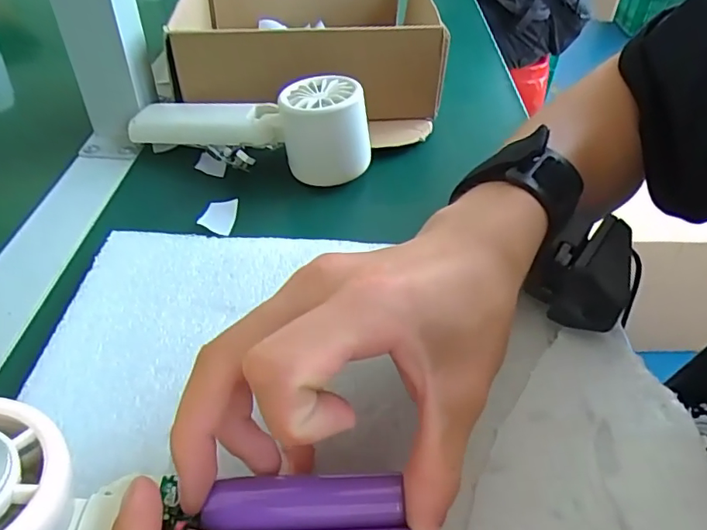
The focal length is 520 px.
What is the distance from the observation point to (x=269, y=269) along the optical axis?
0.276 m

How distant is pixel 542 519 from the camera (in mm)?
189

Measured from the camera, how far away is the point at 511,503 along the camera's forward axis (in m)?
0.193

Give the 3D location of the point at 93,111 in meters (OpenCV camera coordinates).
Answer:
(-0.190, -0.112, 0.383)

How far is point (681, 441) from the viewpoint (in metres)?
0.211

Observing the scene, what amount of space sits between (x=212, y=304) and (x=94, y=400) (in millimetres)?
68

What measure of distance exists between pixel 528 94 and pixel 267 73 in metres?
1.104

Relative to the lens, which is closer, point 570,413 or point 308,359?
point 308,359

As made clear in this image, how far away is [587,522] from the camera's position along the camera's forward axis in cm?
18.8

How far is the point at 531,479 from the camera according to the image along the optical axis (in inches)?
7.86

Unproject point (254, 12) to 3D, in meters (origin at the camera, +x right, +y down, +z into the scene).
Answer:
(-0.110, -0.281, 0.583)

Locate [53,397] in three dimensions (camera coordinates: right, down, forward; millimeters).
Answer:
(-125, 55, 218)

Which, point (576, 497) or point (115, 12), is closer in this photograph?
point (576, 497)

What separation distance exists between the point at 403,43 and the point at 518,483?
30.2 centimetres

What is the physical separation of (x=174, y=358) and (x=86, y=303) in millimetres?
59

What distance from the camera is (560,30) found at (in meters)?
1.228

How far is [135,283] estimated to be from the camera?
0.269m

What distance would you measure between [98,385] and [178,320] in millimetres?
45

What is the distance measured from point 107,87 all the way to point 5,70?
0.267 meters

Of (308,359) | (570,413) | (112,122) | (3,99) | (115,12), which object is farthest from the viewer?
(3,99)

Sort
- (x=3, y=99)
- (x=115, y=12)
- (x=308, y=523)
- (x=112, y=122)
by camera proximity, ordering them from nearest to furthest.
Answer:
(x=308, y=523) → (x=115, y=12) → (x=112, y=122) → (x=3, y=99)

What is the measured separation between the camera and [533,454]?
207 millimetres

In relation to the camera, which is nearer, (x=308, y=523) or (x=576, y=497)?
(x=308, y=523)
